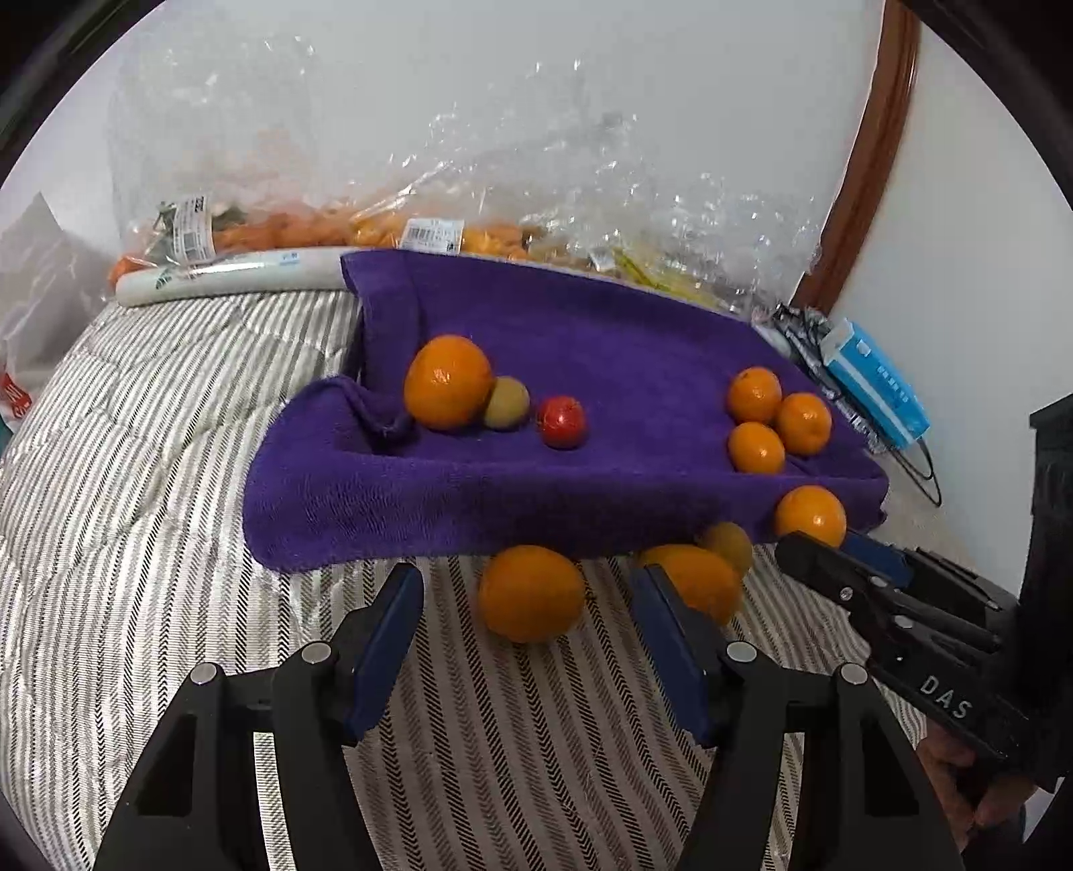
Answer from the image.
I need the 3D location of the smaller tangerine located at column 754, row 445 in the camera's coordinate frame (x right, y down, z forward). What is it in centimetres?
(12.5, -1.0, 20.3)
